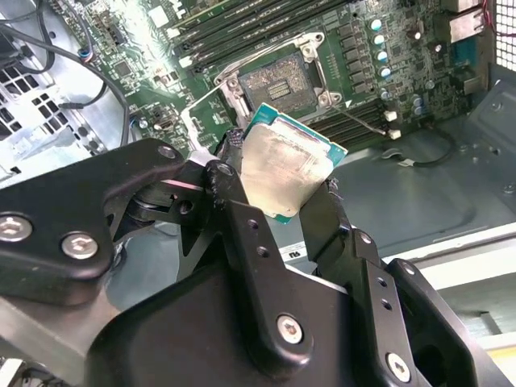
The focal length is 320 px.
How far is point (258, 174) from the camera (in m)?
0.147
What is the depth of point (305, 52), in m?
0.269
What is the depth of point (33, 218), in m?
0.060
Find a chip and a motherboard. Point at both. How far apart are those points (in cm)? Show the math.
Chip: at (282, 85), depth: about 28.8 cm
Motherboard: at (196, 64), depth: about 27.5 cm
Difference across the image: about 7.7 cm
Depth difference = 28.8 - 27.5 = 1.3 cm
Total distance = sqrt(difference across the image^2 + depth difference^2) = sqrt(7.7^2 + 1.3^2) = 7.8 cm
